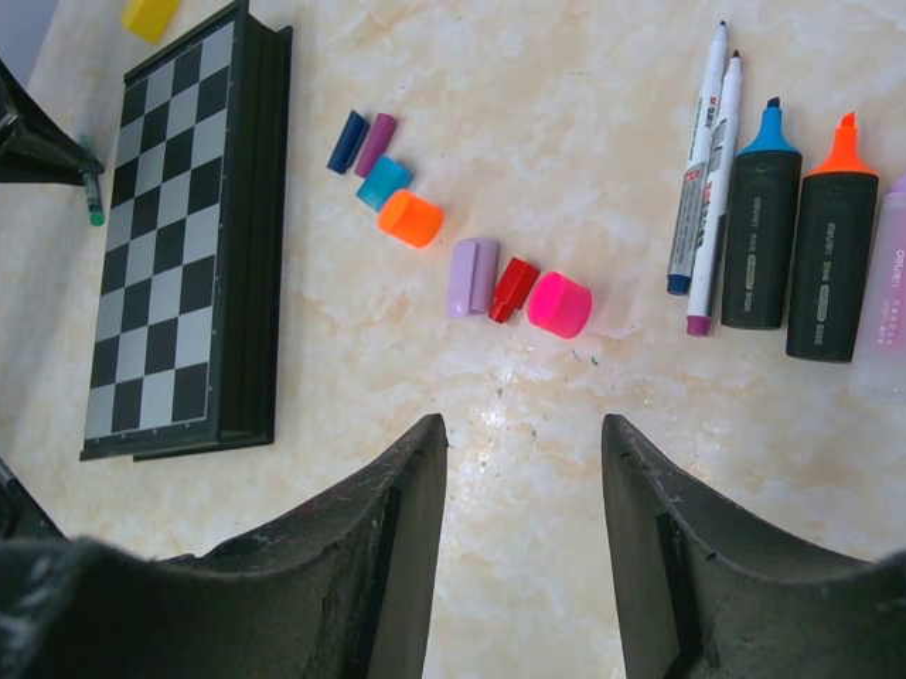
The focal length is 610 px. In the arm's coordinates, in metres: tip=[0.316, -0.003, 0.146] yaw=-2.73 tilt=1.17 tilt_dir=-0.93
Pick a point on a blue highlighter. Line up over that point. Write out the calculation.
Blue highlighter: at (767, 163)
Where the gripper would land: (677, 458)
Gap right in the picture ≈ 0.050 m
Gap up in the picture ≈ 0.118 m
Picture right, in the arm's axes = (cos(yaw), sin(yaw)) = (cos(-2.73), sin(-2.73)) = (-0.916, -0.400)
Picture up, in the arm's axes = (-sin(yaw), cos(yaw)) = (0.400, -0.916)
Move = gap right · picture right + gap up · picture up = 0.050 · (-0.916, -0.400) + 0.118 · (0.400, -0.916) = (0.001, -0.128) m
Goal = tip + move = (0.316, -0.003) + (0.001, -0.128) = (0.317, -0.131) m
Length of the move = √(0.001² + (-0.128)²) = 0.128 m
Already lined up (within 0.02 m)? 0.128 ≥ 0.02, so no
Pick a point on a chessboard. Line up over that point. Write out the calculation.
Chessboard: at (184, 361)
Where the gripper would land: (677, 458)
Gap right in the picture ≈ -0.305 m
Gap up in the picture ≈ 0.068 m
Picture right, in the arm's axes = (cos(yaw), sin(yaw)) = (cos(-2.73), sin(-2.73)) = (-0.916, -0.400)
Picture up, in the arm's axes = (-sin(yaw), cos(yaw)) = (0.400, -0.916)
Move = gap right · picture right + gap up · picture up = -0.305 · (-0.916, -0.400) + 0.068 · (0.400, -0.916) = (0.307, 0.060) m
Goal = tip + move = (0.316, -0.003) + (0.307, 0.060) = (0.623, 0.057) m
Length of the move = √(0.307² + 0.060²) = 0.313 m
Already lined up (within 0.02 m)? 0.313 ≥ 0.02, so no
